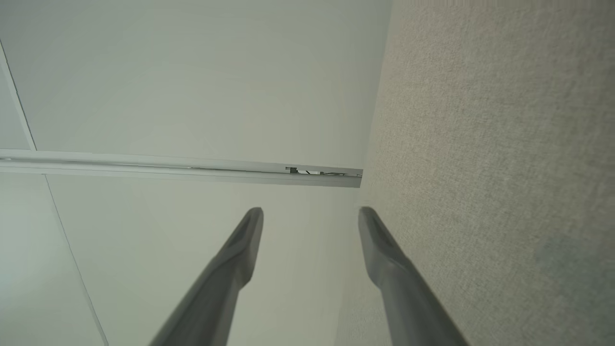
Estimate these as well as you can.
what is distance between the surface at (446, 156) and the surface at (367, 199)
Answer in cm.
21.1 cm
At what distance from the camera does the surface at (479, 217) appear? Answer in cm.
15.9 cm
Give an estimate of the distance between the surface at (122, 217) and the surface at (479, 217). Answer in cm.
95.1 cm
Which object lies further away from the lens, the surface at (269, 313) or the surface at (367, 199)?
The surface at (269, 313)
